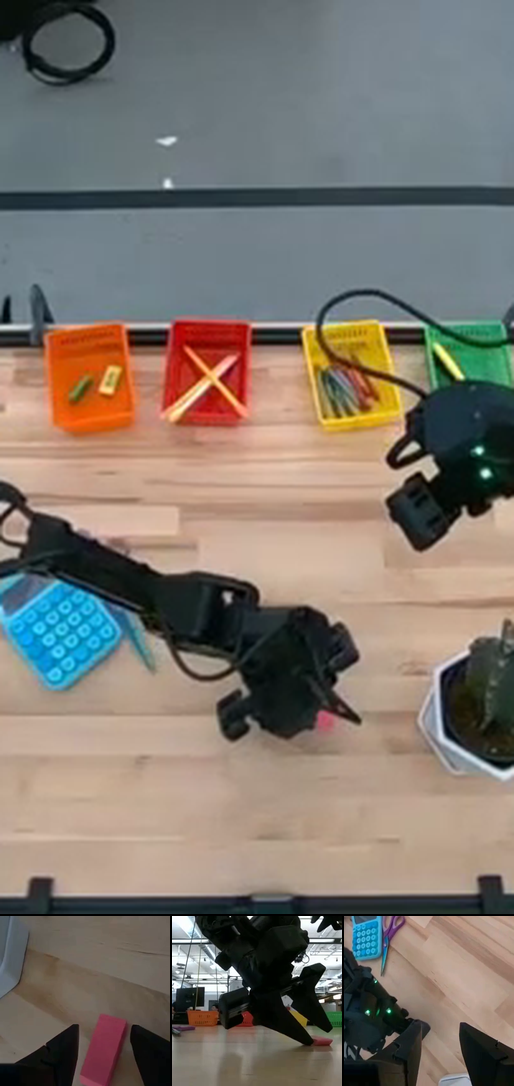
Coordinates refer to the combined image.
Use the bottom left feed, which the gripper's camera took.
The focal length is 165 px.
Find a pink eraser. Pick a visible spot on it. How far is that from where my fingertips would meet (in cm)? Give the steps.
Where the fingertips would meet: pixel (109, 1033), depth ≈ 11.0 cm
Pink eraser: pixel (104, 1050), depth ≈ 10.3 cm
Ahead = object depth - fingertip depth = 10.3 - 11.0 = -0.7 cm
Right of the fingertips ≈ -0.3 cm
Down from the fingertips ≈ 0.9 cm
Total distance = √(ahead² + right² + down²) = √((-0.7)² + (-0.3)² + 0.9²) = 1.2 cm
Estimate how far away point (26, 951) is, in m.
0.161
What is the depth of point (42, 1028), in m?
0.130
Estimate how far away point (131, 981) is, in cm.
11.3
